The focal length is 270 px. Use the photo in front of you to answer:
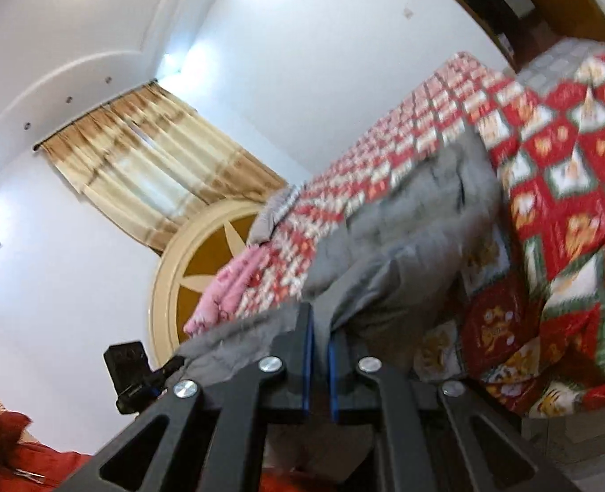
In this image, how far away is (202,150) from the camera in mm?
2167

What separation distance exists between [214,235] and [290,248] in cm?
101.1

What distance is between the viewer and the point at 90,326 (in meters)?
1.08

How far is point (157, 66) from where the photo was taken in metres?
1.97

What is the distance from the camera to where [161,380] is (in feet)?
0.83

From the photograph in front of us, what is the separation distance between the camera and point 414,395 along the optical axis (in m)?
0.06

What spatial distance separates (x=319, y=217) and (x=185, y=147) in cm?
167.4

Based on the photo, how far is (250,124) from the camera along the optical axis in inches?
104.48

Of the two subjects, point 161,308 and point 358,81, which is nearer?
point 161,308

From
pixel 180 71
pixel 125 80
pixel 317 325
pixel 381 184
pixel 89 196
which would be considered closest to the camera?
pixel 317 325

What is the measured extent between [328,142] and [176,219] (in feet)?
5.19

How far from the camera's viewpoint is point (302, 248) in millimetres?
930

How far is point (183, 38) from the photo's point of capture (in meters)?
1.94

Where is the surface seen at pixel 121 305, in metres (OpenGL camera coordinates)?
(-1.024, -0.338, -1.265)

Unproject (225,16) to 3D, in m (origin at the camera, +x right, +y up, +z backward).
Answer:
(-0.778, 2.211, -1.862)

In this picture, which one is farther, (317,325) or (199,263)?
(199,263)

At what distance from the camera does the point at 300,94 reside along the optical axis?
2277 millimetres

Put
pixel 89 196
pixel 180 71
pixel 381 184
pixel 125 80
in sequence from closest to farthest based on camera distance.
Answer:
1. pixel 381 184
2. pixel 89 196
3. pixel 125 80
4. pixel 180 71

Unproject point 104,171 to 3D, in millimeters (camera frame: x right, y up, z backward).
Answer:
(-1385, 511, -1482)

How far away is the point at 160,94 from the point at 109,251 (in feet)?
5.54

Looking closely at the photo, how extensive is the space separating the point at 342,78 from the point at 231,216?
1.52 m

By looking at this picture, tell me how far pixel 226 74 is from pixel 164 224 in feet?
5.72

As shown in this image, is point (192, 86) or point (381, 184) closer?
point (381, 184)
